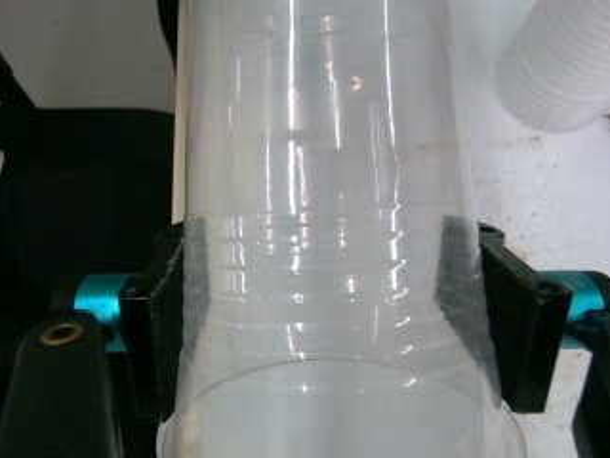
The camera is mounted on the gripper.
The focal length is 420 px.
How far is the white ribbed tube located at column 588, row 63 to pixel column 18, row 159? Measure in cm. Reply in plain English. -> distance from the white ribbed tube located at column 588, row 63 to pixel column 18, row 159 is roughly 53.5 cm
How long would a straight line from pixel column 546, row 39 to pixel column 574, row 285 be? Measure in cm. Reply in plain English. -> The estimated distance from pixel column 574, row 285 to pixel column 546, row 39 is 19.8 cm.
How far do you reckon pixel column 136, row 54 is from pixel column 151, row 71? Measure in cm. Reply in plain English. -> A straight line from pixel column 136, row 54 to pixel column 151, row 71 would be 7.8 cm long.
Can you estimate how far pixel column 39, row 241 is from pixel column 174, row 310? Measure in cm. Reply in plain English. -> Pixel column 174, row 310 and pixel column 39, row 241 are 36.0 cm apart.
